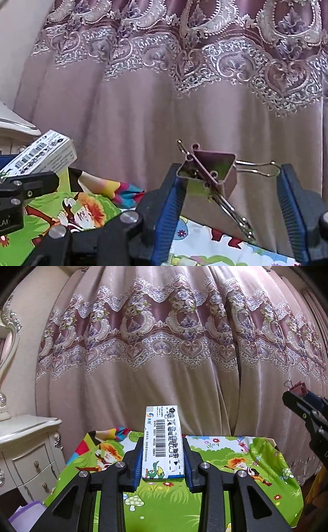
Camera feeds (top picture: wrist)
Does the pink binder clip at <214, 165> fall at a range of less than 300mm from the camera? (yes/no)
yes

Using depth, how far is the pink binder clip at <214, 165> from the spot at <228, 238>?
659mm

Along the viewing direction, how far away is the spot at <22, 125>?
684mm

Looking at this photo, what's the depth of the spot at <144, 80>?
846mm

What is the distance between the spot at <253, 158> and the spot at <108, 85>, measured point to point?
506mm

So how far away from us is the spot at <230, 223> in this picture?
693mm

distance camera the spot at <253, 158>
650mm

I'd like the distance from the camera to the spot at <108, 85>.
819mm

